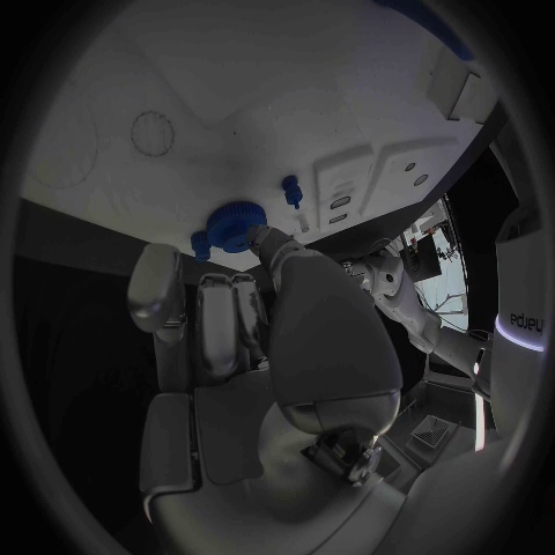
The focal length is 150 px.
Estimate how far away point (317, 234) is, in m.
0.248
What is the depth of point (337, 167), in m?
0.104
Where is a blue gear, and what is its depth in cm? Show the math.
Pixel: (228, 226)
Edges: (217, 247), (251, 203)
Span in pixels = √((251 − 217)² + (247 − 203)²) = 56 px
Real span ≈ 4.8 cm
Depth = focal length × real span ÷ span in pixels = 150 × 4.8 ÷ 56 = 12.9 cm
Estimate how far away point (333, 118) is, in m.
0.073
